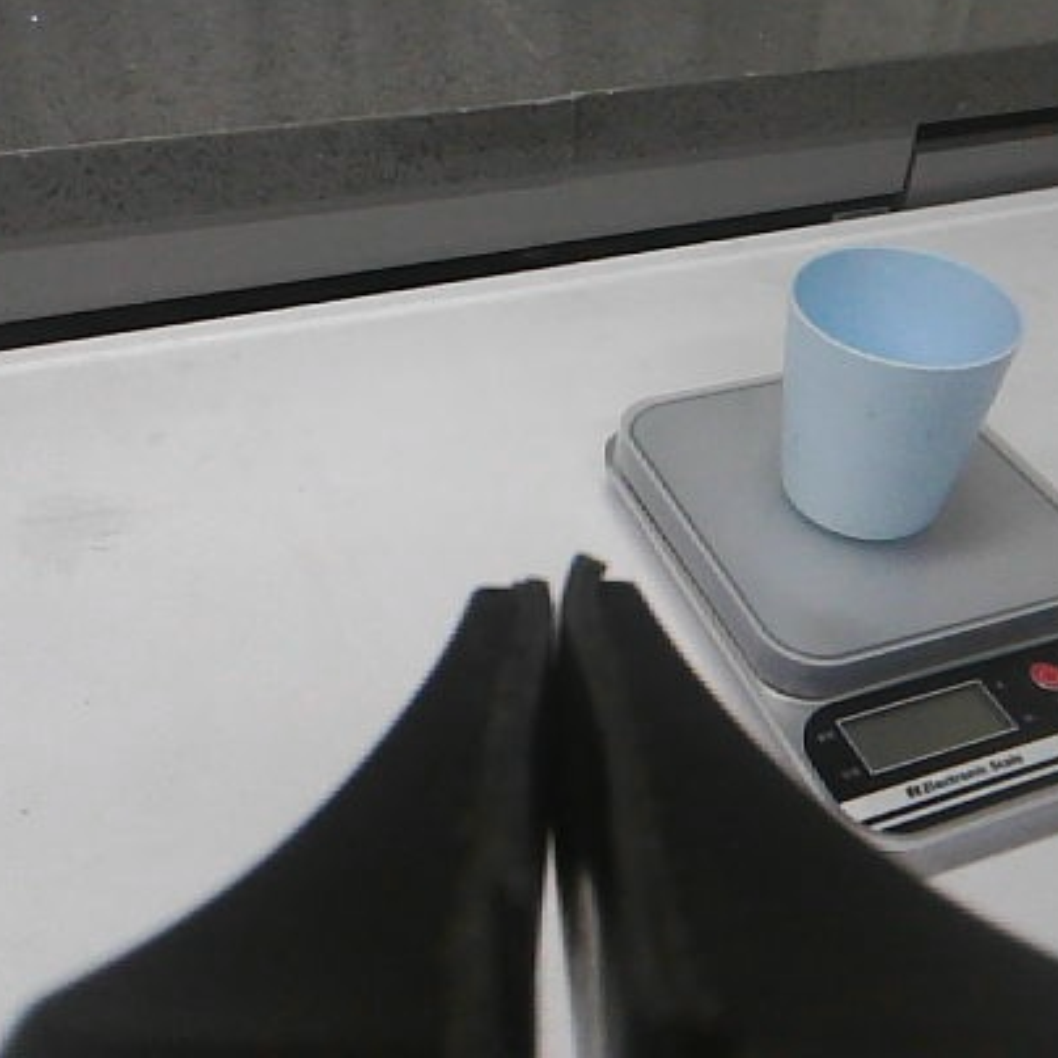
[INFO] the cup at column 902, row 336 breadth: 6.5 cm.
